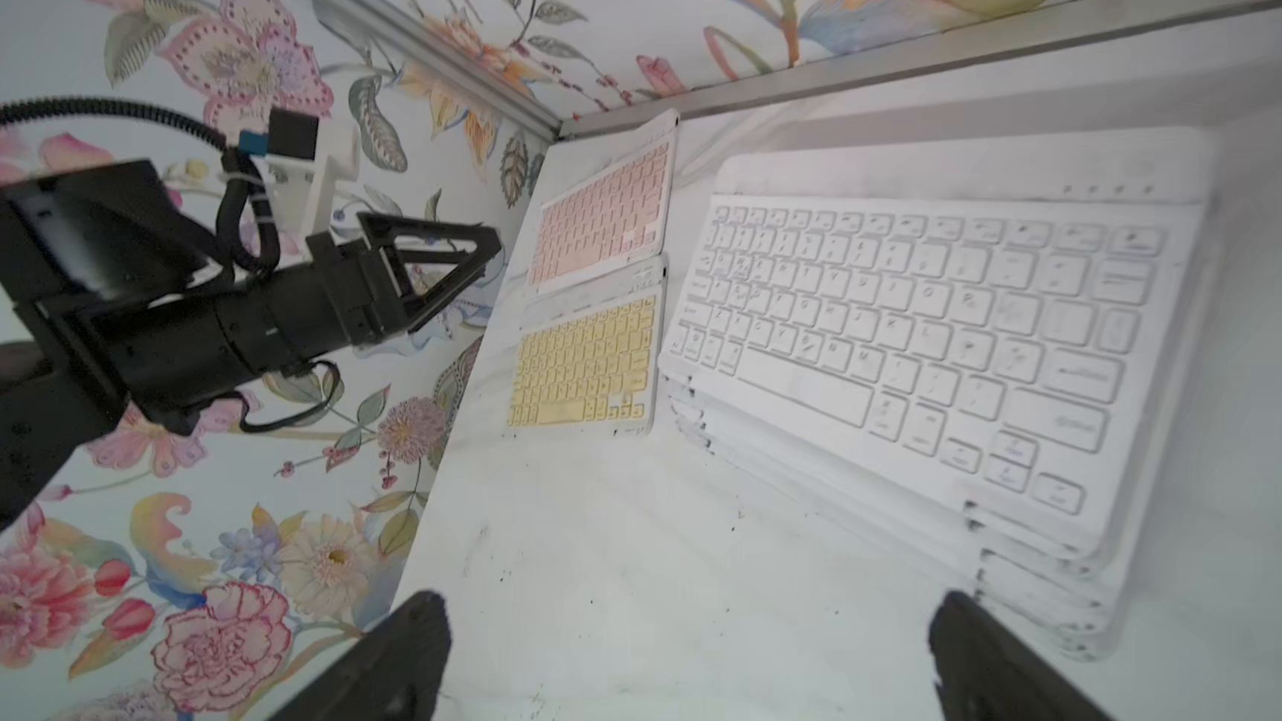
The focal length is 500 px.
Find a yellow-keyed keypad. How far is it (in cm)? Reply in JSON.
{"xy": [585, 362], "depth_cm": 48.4}
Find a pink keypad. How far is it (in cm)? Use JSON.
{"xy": [595, 222], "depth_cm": 53.6}
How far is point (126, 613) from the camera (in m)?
0.555
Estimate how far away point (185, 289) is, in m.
0.265
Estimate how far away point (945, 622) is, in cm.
9.2
